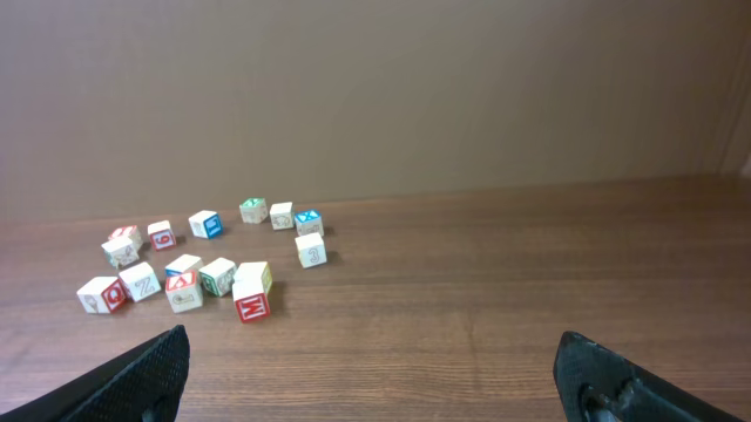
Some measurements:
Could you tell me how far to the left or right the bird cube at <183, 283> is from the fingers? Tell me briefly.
20.5 centimetres to the left, roughly.

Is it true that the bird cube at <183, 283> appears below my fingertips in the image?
No.

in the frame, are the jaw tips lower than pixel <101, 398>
No.

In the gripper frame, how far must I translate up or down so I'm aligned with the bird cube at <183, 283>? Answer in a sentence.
Go 17.0 centimetres down.

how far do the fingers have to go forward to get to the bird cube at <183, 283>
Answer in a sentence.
That'd be 26.6 centimetres.

